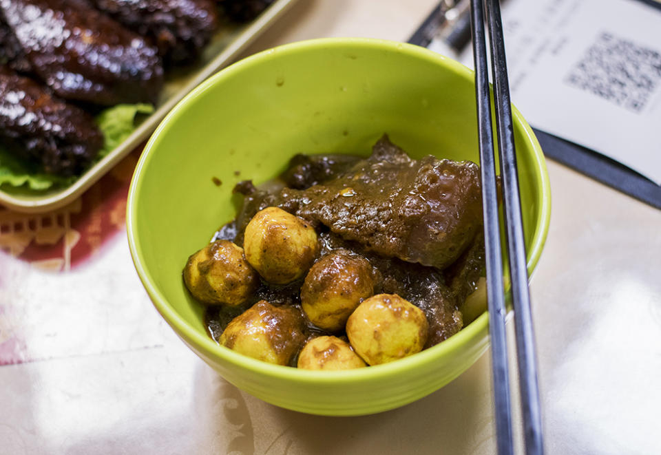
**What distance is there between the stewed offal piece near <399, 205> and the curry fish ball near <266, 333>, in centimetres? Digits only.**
5.6

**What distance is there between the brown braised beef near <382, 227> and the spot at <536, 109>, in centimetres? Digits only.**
13.3

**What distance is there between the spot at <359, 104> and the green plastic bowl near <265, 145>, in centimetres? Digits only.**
3.7

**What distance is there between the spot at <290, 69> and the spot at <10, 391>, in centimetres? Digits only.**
15.1

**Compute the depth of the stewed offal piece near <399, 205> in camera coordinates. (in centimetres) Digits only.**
25.7

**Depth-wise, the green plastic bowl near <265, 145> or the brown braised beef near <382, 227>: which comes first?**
brown braised beef

